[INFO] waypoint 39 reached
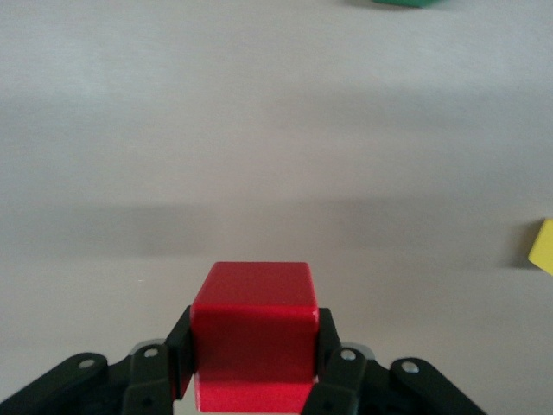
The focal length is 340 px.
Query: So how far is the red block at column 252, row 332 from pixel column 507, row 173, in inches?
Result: Approximately 12.4 inches.
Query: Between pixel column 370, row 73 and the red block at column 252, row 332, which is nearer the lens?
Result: The red block at column 252, row 332 is in front.
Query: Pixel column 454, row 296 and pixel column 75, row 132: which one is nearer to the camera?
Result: It looks like pixel column 75, row 132 is nearer.
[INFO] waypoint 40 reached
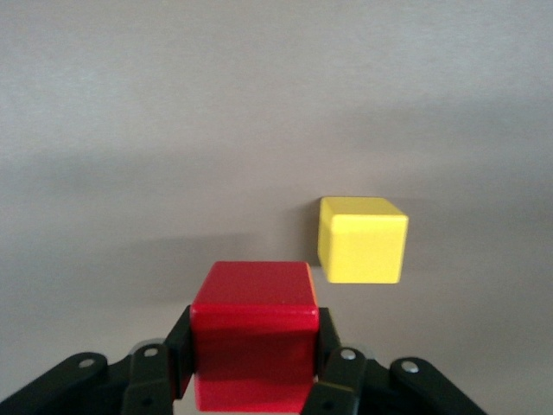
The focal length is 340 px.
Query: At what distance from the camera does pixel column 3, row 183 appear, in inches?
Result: 10.1 inches, roughly.
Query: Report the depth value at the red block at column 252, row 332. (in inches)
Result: The red block at column 252, row 332 sits about 5.0 inches away.
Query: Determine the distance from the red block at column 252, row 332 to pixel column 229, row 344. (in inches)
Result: approx 0.4 inches
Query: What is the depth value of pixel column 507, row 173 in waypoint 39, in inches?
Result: I'd say 12.7 inches.
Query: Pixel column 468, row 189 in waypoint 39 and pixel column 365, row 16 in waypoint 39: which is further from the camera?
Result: Pixel column 468, row 189 in waypoint 39, it's more distant.
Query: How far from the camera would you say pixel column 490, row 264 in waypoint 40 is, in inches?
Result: 11.2 inches.
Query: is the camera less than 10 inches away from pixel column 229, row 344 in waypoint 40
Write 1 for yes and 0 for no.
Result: 1
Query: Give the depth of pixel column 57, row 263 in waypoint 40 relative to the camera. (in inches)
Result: Roughly 10.9 inches from the viewpoint.
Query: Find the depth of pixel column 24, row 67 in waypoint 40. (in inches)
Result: Close to 9.2 inches.
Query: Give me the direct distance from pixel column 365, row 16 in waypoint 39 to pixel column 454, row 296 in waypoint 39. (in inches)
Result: roughly 11.8 inches
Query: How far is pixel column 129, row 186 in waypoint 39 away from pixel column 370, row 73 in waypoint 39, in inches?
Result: It's about 9.3 inches.
